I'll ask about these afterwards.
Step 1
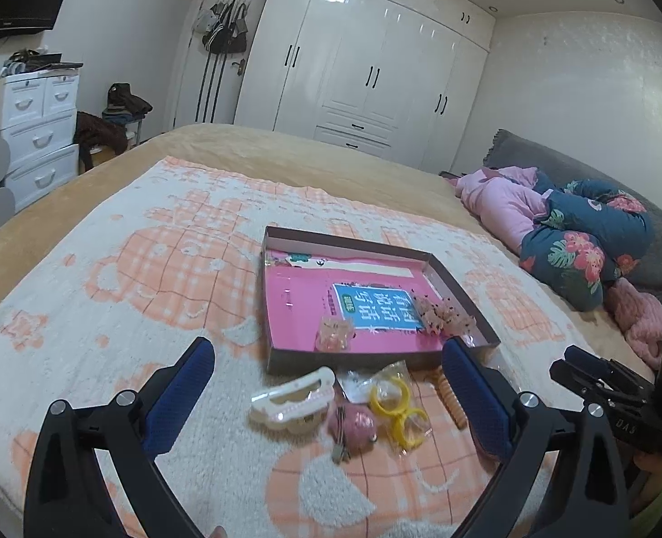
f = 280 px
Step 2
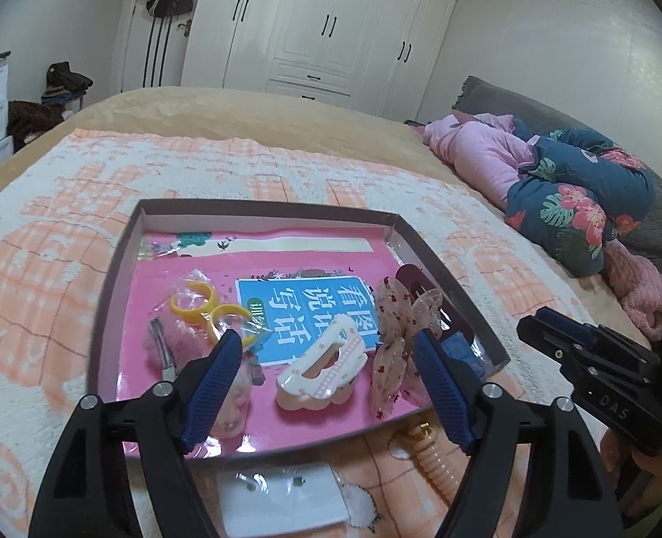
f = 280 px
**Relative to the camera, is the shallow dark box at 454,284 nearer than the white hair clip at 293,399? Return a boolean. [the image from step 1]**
false

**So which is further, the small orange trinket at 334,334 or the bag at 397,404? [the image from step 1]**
the small orange trinket

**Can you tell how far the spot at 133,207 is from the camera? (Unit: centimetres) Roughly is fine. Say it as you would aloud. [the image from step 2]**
twenty-six centimetres

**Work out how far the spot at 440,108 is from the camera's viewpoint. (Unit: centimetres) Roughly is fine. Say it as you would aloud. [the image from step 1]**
two hundred forty-five centimetres

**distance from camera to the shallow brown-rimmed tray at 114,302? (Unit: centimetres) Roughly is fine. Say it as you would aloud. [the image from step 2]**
fifteen centimetres

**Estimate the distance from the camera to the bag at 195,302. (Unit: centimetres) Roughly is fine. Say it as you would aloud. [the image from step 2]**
nineteen centimetres

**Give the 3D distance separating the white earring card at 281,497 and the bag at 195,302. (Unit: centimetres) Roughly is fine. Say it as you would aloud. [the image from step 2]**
fourteen centimetres

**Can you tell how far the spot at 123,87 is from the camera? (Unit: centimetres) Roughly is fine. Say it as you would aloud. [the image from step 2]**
one hundred ninety centimetres

